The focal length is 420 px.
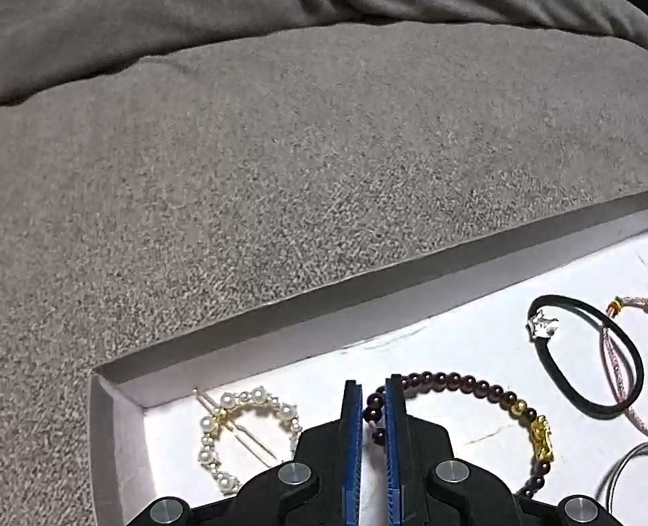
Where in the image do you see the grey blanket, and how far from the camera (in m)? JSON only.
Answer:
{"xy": [242, 147], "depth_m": 0.265}

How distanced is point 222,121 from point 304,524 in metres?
0.28

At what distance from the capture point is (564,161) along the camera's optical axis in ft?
0.81

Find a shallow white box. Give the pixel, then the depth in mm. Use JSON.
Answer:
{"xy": [119, 404], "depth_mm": 130}

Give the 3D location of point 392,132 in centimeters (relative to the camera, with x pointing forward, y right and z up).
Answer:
(27.1, 4.5, 8.9)

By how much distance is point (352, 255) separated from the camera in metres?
0.19

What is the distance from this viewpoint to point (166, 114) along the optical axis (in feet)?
1.02

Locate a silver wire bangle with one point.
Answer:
(646, 465)

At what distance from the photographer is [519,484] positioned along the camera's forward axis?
0.12 metres

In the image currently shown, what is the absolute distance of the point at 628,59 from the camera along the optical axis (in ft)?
1.47

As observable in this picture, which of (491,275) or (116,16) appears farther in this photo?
(116,16)

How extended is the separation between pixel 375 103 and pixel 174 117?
0.16 m

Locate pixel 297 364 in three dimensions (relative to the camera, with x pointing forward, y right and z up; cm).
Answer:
(15.5, -1.1, -3.8)

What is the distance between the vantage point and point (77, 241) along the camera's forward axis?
0.21m

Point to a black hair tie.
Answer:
(584, 356)

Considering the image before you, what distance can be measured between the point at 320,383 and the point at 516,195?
15.7 cm

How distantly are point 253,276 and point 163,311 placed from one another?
0.04 meters

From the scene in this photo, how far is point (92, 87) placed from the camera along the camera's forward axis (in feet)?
1.23

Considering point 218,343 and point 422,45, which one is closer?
point 218,343

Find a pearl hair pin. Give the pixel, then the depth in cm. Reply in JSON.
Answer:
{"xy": [242, 438], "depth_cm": 13.8}

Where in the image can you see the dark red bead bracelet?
[485,388]

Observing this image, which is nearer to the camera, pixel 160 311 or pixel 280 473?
pixel 280 473

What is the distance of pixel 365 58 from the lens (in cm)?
36.8
